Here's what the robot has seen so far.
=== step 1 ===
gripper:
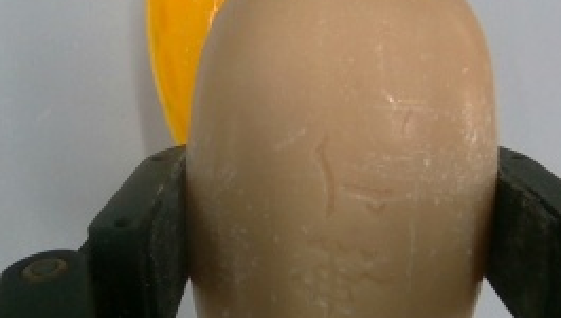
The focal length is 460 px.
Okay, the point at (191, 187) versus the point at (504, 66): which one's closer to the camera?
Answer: point at (191, 187)
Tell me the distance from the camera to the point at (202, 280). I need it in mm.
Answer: 85
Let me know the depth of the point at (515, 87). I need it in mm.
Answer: 204
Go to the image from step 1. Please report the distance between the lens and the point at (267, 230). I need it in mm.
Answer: 73
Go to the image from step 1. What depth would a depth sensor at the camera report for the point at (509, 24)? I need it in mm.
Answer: 203
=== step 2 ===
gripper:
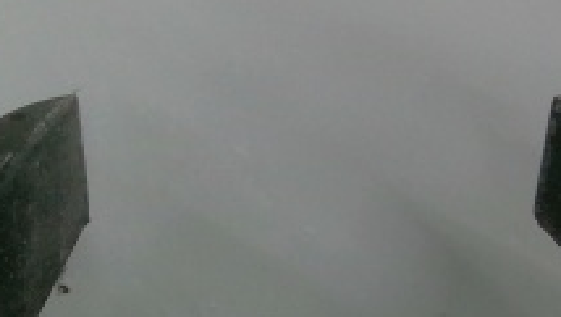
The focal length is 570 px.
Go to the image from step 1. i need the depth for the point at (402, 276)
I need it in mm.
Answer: 74
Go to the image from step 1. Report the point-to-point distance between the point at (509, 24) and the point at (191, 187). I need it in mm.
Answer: 181
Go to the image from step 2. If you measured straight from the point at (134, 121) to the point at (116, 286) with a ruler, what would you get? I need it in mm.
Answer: 36
